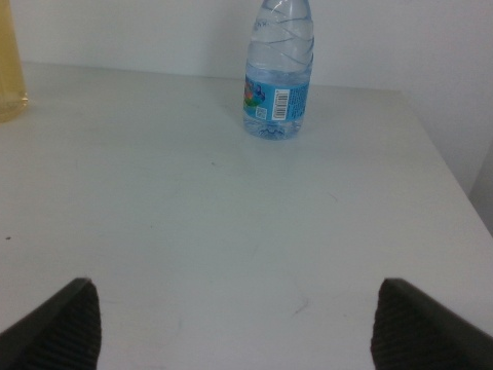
the bottle at column 280, row 56 side relative to gripper (left/right) - right
vertical aim offset for the bottle at column 280, row 56, gripper frame - up 3.7 cm
viewer distance to the bottle at column 280, row 56 - 43.8 cm
